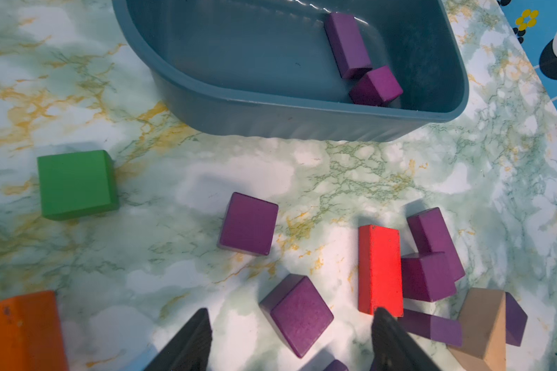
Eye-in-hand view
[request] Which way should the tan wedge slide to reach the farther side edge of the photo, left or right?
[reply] Left
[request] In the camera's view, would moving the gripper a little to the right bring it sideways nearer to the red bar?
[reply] Yes
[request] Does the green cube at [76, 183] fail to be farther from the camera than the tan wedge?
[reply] Yes
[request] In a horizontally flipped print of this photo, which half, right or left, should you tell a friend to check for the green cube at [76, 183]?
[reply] Right
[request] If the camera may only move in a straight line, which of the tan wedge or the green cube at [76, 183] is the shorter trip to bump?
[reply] The green cube
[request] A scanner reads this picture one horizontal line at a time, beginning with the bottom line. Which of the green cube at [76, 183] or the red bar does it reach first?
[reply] The red bar
